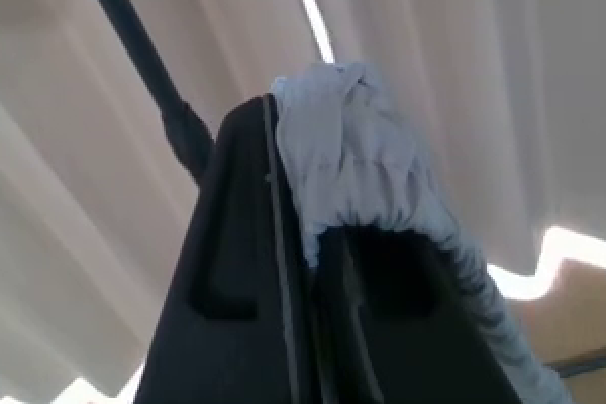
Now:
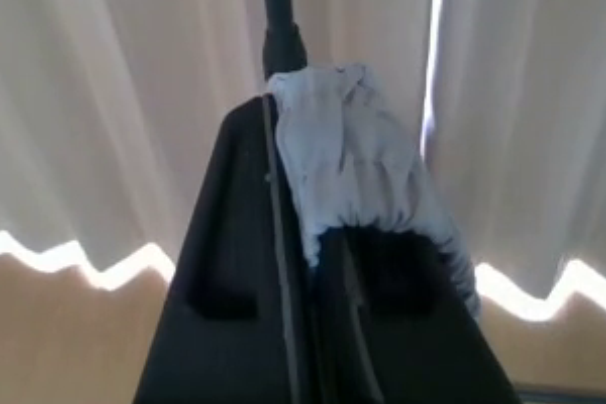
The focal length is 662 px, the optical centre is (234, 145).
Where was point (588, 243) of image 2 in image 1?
[556, 209]
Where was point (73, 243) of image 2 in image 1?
[78, 380]
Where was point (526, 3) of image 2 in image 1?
[402, 15]
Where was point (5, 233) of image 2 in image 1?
[8, 398]
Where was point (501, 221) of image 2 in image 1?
[466, 216]
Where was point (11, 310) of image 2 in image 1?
out of view
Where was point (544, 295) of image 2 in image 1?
[532, 271]
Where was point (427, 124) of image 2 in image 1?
hidden
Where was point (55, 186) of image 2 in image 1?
[40, 331]
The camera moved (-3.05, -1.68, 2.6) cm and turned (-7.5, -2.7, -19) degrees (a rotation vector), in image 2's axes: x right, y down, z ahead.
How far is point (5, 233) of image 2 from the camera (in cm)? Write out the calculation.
In image 1: (8, 398)
Lens distortion: small
Corrected for the turn = (8, 398) rotated by (7.5, 2.7, 19) degrees = (-4, 224)
Shift in x = -4 − 5 = -9 px, too small to triangulate
Depth by eye ≈ 129.6 cm
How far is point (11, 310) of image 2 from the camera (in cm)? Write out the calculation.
In image 1: out of view, so can't triangulate
Depth by eye ≈ 130.0 cm
